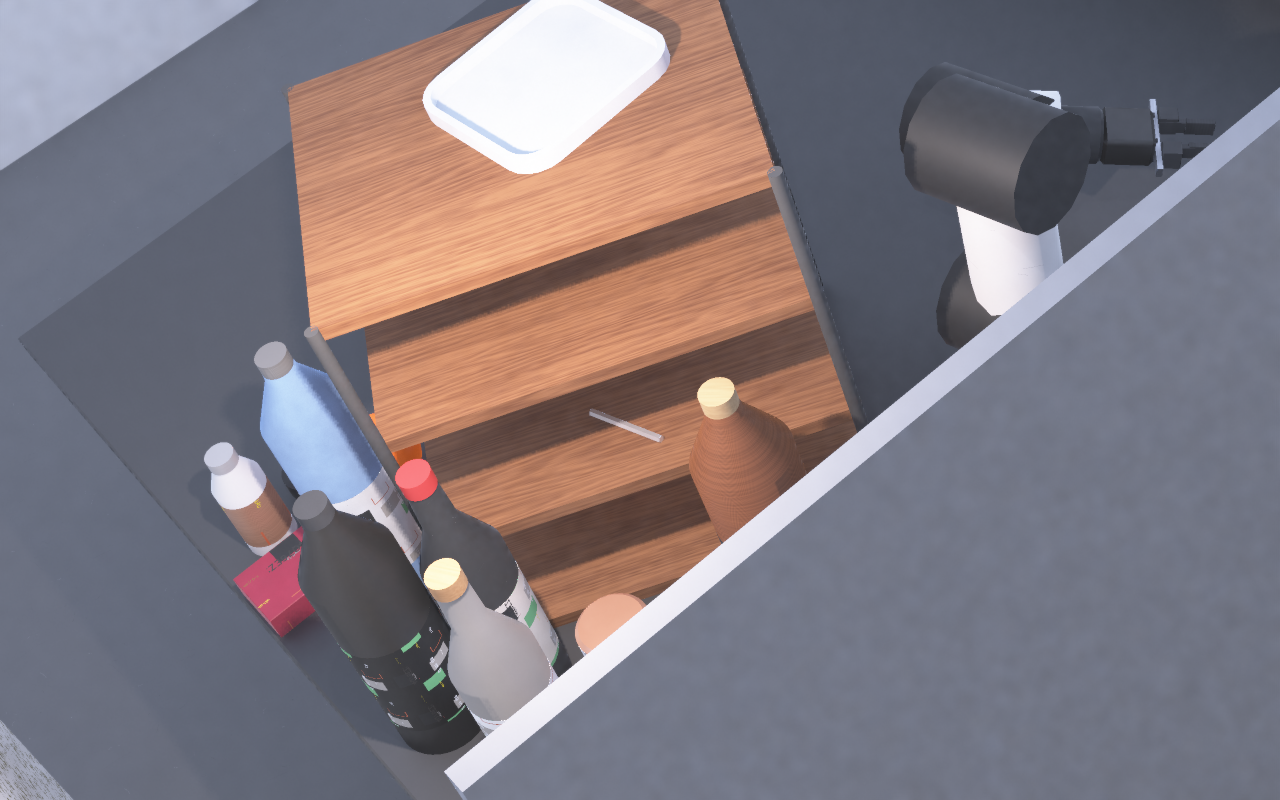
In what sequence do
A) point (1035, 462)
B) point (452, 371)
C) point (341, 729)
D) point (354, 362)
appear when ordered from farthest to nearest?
point (341, 729) → point (354, 362) → point (452, 371) → point (1035, 462)

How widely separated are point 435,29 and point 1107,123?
215.2cm

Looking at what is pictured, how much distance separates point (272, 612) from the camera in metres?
2.138

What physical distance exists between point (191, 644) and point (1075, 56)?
1592mm

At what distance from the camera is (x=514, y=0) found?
270.2 cm

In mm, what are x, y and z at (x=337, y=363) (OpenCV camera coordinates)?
(-239, -29, 1780)

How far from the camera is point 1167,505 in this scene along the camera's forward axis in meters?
1.583

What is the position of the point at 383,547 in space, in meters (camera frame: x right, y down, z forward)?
(-0.210, 0.121, 1.852)

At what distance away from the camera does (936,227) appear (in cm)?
225.1

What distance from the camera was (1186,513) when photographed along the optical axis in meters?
1.604

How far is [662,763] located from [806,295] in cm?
55.4

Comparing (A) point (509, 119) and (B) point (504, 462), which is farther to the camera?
(B) point (504, 462)

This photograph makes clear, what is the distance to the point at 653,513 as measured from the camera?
6.887 ft

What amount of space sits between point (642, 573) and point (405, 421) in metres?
0.308

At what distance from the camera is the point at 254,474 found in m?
2.168

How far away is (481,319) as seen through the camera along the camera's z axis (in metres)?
1.917

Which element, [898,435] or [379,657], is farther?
[379,657]
